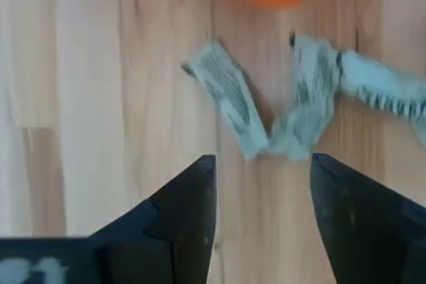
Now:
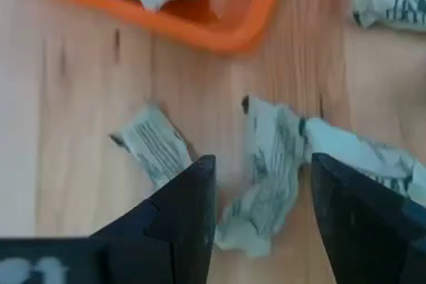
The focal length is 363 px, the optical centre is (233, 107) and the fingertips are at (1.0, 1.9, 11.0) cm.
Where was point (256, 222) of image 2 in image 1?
[299, 135]
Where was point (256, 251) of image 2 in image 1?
[297, 157]
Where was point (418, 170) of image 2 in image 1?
out of view
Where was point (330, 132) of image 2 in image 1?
[361, 64]
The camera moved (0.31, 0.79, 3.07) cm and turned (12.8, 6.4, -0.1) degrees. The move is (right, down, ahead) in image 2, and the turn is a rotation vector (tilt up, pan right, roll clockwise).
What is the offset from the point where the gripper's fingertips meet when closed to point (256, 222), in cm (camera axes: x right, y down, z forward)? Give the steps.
In image 1: (299, 135)
Lens distortion: small
With the camera's turn undone = (299, 135) rotated by (-12.8, -6.4, 0.1) degrees = (259, 219)
Parallax in x = 259 - 256 = 3 px, too small to triangulate
Depth ≈ 12.3 cm
Right of the camera = (x - centre x) * depth / focal length = (256 - 233) * 12.3 / 363 = 0.8 cm
Down from the camera = (y - centre y) * depth / focal length = (222 - 107) * 12.3 / 363 = 3.9 cm
Offset = (right, down, depth) - fingertips = (0.8, 3.9, 12.3) - (1.0, 1.9, 11.0) = (-0.2, 2.0, 1.3) cm
Between the fingers? no
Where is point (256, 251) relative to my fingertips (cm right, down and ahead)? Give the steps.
In image 1: (297, 157)
Lens distortion: small
With the camera's turn undone = (297, 157) rotated by (-12.8, -6.4, 0.1) degrees = (258, 243)
Parallax in y = 243 - 251 = -8 px, too small to triangulate
Depth ≈ 12.5 cm
Right of the camera = (x - centre x) * depth / focal length = (256 - 233) * 12.5 / 363 = 0.8 cm
Down from the camera = (y - centre y) * depth / focal length = (251 - 107) * 12.5 / 363 = 5.0 cm
Offset = (right, down, depth) - fingertips = (0.8, 5.0, 12.5) - (1.0, 1.9, 11.0) = (-0.2, 3.1, 1.5) cm
Between the fingers? no
